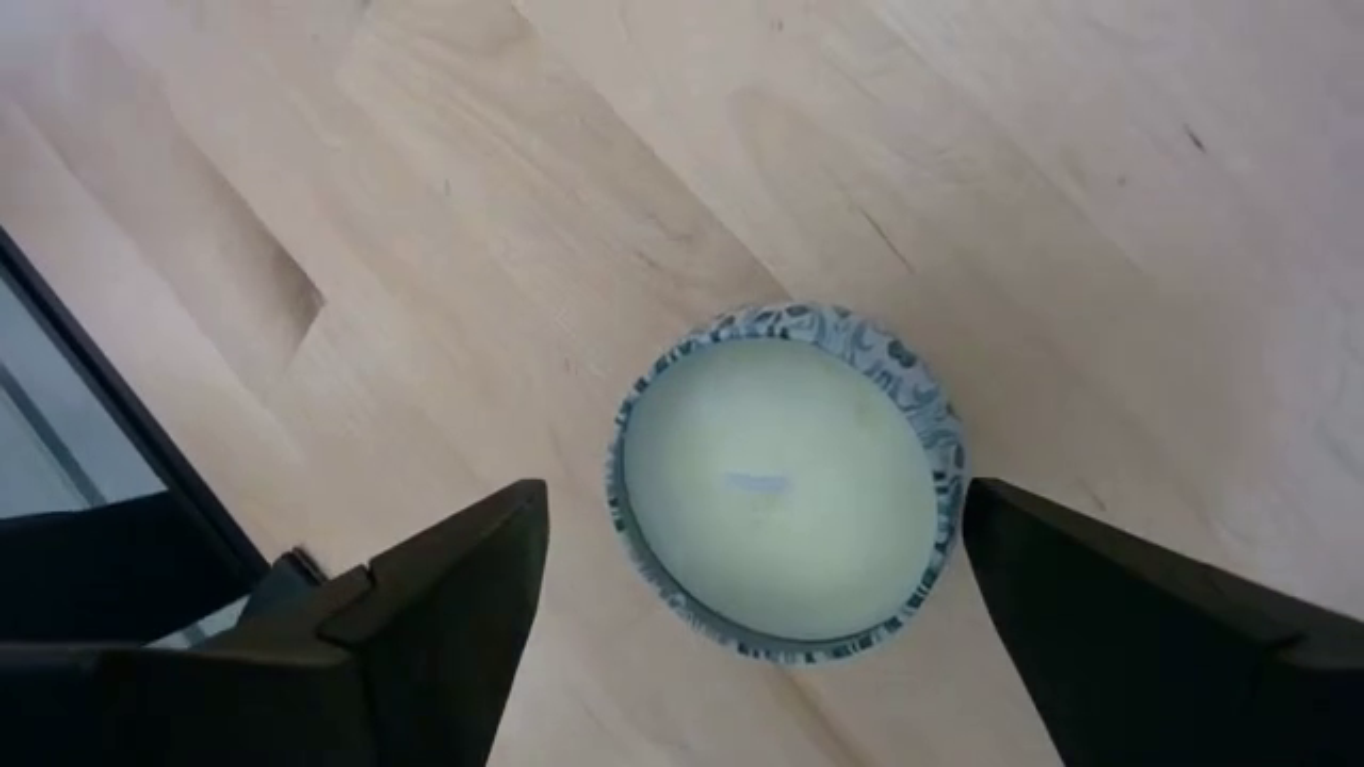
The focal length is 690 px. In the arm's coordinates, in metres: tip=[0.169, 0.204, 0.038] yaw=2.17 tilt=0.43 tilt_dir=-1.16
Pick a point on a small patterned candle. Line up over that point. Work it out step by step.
Small patterned candle: pixel (787, 484)
Spot straight below the gripper: (770, 483)
Offset right in the image ≈ 0.004 m
Offset up in the image ≈ 0.000 m
Image right, in the arm's axes = (cos(yaw), sin(yaw)) = (cos(2.17), sin(2.17)) = (-0.564, 0.826)
Image up, in the arm's axes = (-sin(yaw), cos(yaw)) = (-0.826, -0.564)
Move = offset right * image right + offset up * image up = 0.004 * (-0.564, 0.826) + 0.000 * (-0.826, -0.564) = (-0.002, 0.003) m
Goal = tip + move = (0.169, 0.204) + (-0.002, 0.003) = (0.167, 0.207) m
Length of the move = sqrt((-0.002)^2 + 0.003^2) = 0.004 m
Already lined up (within 0.02 m)? 0.004 < 0.02, so yes
